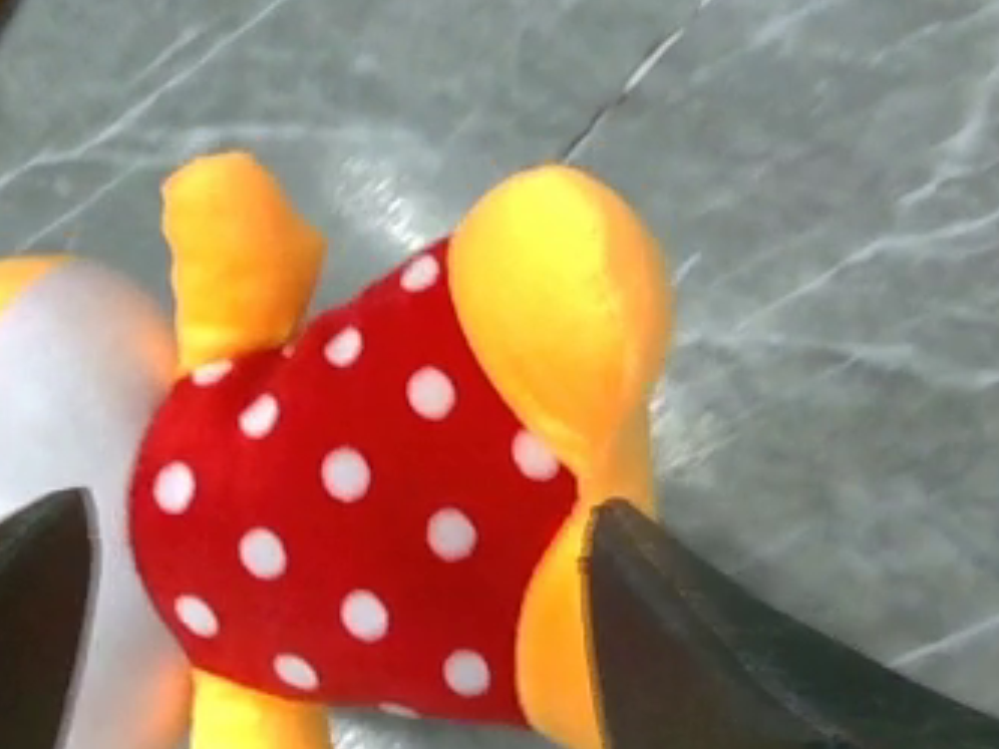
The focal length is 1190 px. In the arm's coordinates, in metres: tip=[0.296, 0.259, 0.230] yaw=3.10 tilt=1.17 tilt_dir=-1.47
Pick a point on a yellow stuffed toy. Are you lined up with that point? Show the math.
Yellow stuffed toy: pixel (347, 500)
Where the gripper would land if lowered vertically: (423, 558)
Gap right in the image ≈ -0.012 m
Gap up in the image ≈ 0.009 m
Image right, in the arm's axes = (cos(yaw), sin(yaw)) = (cos(3.10), sin(3.10)) = (-0.999, 0.042)
Image up, in the arm's axes = (-sin(yaw), cos(yaw)) = (-0.042, -0.999)
Move = gap right × image right + gap up × image up = -0.012 × (-0.999, 0.042) + 0.009 × (-0.042, -0.999) = (0.012, -0.009) m
Goal = tip + move = (0.296, 0.259) + (0.012, -0.009) = (0.308, 0.250) m
Distance to move = √(0.012² + (-0.009)²) = 0.015 m
Lined up (within 0.02 m)? 0.015 < 0.02, so yes
